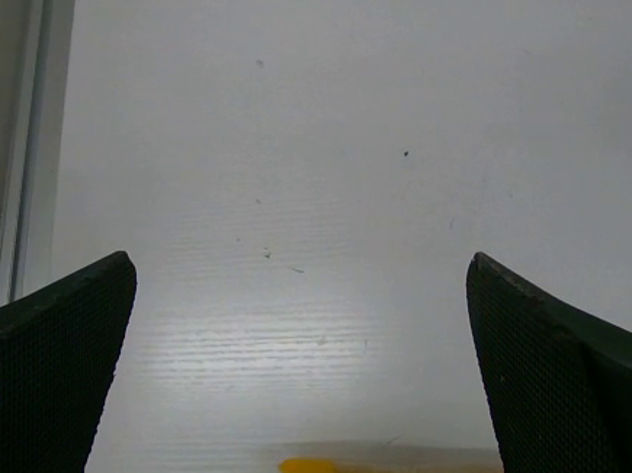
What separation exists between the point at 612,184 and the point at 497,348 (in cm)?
35.3

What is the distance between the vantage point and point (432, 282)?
0.400 m

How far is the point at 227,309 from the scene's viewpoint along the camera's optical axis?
397 millimetres

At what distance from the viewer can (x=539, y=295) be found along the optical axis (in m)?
0.109

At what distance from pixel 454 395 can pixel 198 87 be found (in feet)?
0.967

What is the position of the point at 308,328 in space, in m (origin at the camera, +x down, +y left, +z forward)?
(0.062, 0.005, 0.393)

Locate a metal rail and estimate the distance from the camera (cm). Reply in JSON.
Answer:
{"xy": [41, 77], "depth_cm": 45.7}

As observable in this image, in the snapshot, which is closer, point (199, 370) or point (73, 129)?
point (199, 370)

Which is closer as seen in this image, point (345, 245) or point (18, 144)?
point (345, 245)

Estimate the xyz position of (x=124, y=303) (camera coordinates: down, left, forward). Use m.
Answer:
(0.017, 0.050, 0.149)

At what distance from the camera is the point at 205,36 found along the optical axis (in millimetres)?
458

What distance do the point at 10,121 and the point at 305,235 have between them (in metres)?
0.259

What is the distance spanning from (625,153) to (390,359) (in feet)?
0.781

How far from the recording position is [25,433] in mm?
104

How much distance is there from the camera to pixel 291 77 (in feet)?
1.464

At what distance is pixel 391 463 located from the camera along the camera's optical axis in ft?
1.208

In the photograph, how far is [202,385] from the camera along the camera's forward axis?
384mm

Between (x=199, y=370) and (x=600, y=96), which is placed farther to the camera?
(x=600, y=96)
